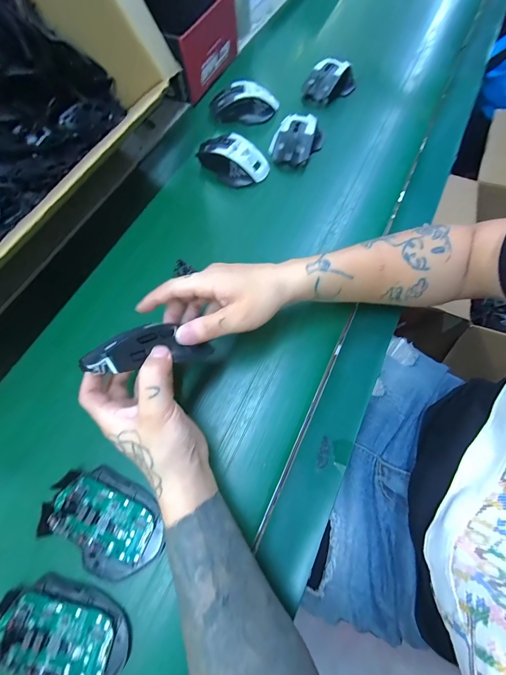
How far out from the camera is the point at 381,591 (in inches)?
13.82

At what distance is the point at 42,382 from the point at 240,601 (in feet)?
1.147

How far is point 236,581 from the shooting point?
0.206 metres

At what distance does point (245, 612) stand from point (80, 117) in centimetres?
56.4

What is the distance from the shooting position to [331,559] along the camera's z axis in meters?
0.372

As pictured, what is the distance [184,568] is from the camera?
19.9 centimetres

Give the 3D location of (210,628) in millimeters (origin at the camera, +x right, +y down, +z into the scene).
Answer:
(-29, 195, 189)

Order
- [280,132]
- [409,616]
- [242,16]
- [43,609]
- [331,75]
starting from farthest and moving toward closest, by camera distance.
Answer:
[242,16] → [331,75] → [280,132] → [409,616] → [43,609]

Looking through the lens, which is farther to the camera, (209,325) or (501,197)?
(501,197)

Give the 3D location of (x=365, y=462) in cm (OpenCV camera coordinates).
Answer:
(16.5, 18.2, 41.3)

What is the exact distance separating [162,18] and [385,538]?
974 millimetres

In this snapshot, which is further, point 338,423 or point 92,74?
point 92,74

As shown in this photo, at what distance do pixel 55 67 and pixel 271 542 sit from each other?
0.605 metres

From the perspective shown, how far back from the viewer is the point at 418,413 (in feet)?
1.340

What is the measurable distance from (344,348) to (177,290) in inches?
7.97

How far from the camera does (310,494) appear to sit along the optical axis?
0.945 feet

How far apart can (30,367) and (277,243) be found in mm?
444

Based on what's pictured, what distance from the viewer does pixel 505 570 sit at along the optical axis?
196mm

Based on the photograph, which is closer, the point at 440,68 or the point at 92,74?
the point at 92,74

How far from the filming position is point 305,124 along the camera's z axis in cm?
43.1

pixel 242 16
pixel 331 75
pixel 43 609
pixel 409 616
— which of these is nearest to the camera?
pixel 43 609

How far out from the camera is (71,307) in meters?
0.434

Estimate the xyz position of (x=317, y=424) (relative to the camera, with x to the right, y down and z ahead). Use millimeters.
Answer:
(69, 93, 303)
